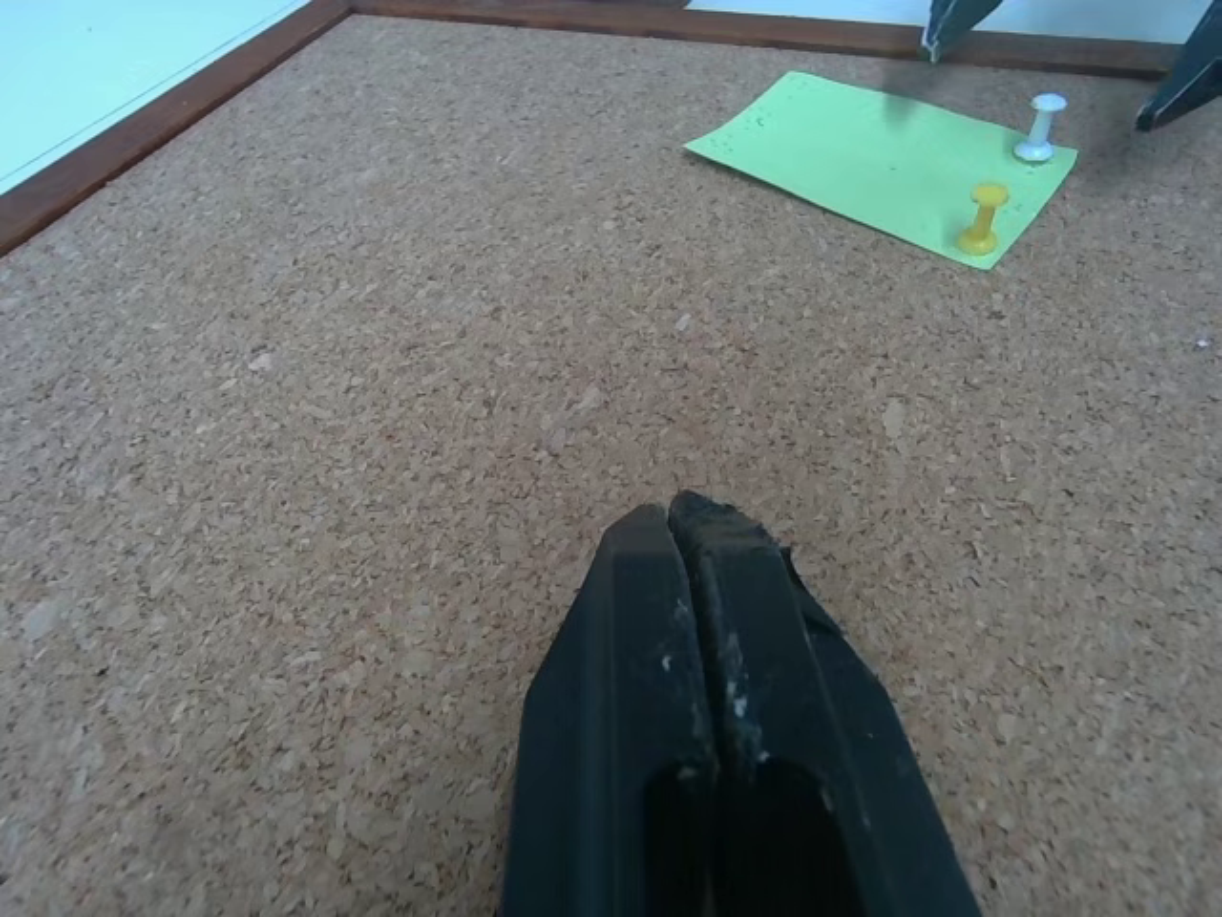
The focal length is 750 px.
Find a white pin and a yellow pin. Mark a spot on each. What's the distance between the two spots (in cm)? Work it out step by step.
White pin: pixel (1033, 151), depth ≈ 16.7 cm
Yellow pin: pixel (978, 239), depth ≈ 15.0 cm
Gap in the image plane ≈ 3.3 cm
Depth gap = 16.7 - 15.0 = 1.7 cm
Total distance = sqrt(gap in the image plane^2 + depth gap^2) = sqrt(3.3^2 + 1.7^2) = 3.7 cm
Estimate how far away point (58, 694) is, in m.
0.100
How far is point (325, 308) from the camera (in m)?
0.149
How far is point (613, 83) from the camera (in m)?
0.208
